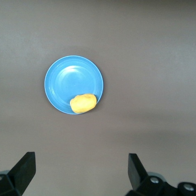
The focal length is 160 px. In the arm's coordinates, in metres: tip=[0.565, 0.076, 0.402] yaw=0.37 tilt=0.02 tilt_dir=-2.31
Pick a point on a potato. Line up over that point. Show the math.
Potato: pixel (83, 103)
Spot straight below the gripper: (91, 103)
Gap right in the picture: about -0.024 m
Gap up in the picture: about 0.001 m
Picture right, in the arm's axes = (cos(yaw), sin(yaw)) = (cos(0.37), sin(0.37)) = (0.932, 0.362)
Picture up, in the arm's axes = (-sin(yaw), cos(yaw)) = (-0.362, 0.932)
Move = gap right * picture right + gap up * picture up = -0.024 * (0.932, 0.362) + 0.001 * (-0.362, 0.932) = (-0.023, -0.008) m
New position = tip + move = (0.565, 0.076) + (-0.023, -0.008) = (0.542, 0.068) m
Length of the move = sqrt((-0.023)^2 + (-0.008)^2) = 0.024 m
Lined up to begin with (within 0.02 m)? 0.024 >= 0.02, so no
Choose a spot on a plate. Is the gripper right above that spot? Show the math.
Plate: pixel (68, 81)
Spot straight below the gripper: (91, 103)
Gap right in the picture: about -0.078 m
Gap up in the picture: about 0.070 m
Picture right, in the arm's axes = (cos(yaw), sin(yaw)) = (cos(0.37), sin(0.37)) = (0.932, 0.362)
Picture up, in the arm's axes = (-sin(yaw), cos(yaw)) = (-0.362, 0.932)
Move = gap right * picture right + gap up * picture up = -0.078 * (0.932, 0.362) + 0.070 * (-0.362, 0.932) = (-0.098, 0.037) m
New position = tip + move = (0.565, 0.076) + (-0.098, 0.037) = (0.467, 0.113) m
Length of the move = sqrt((-0.098)^2 + 0.037^2) = 0.105 m
Lined up (within 0.02 m)? 0.105 >= 0.02, so no
